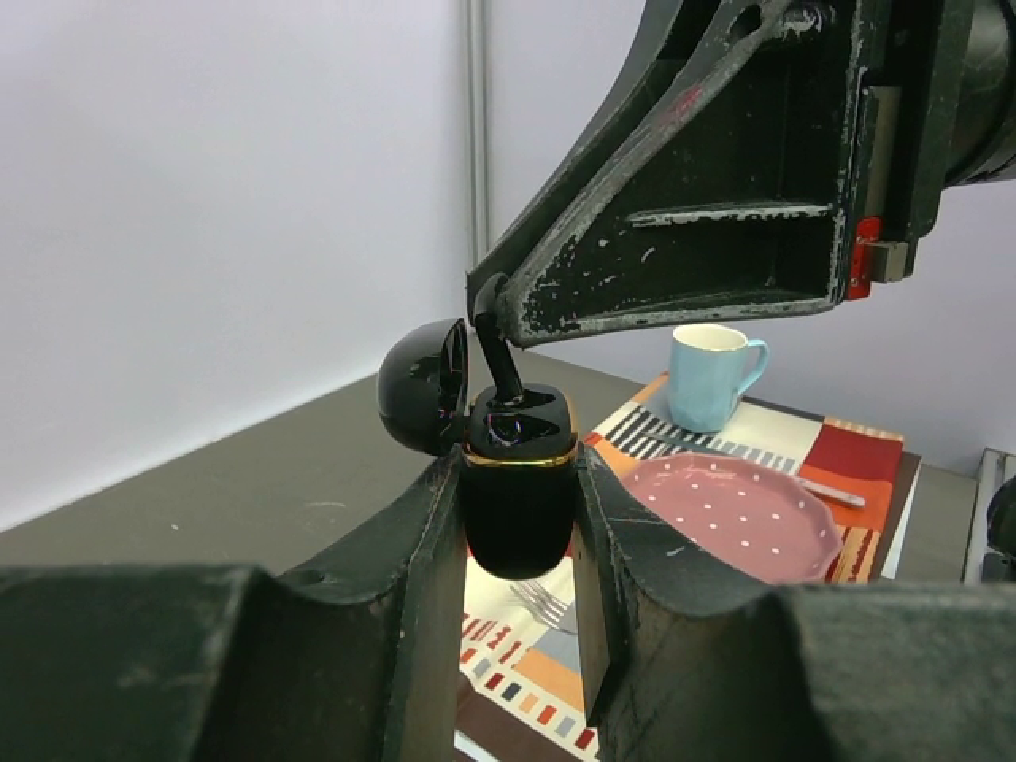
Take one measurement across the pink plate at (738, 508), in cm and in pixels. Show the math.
Real span ≈ 18.3 cm
Edges: (657, 459), (830, 562)
Span in the image = √((830 − 657)² + (562 − 459)²) = 201 px
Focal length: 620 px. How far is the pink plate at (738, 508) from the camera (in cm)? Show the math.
Depth = focal length × real span ÷ span in the image = 620 × 18.3 ÷ 201 = 56.4 cm
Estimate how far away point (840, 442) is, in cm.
69.1
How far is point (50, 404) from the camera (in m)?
0.599
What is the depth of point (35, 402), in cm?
58.9
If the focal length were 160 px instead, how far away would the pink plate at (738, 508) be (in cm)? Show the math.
Depth = focal length × real span ÷ span in the image = 160 × 18.3 ÷ 201 = 14.6 cm
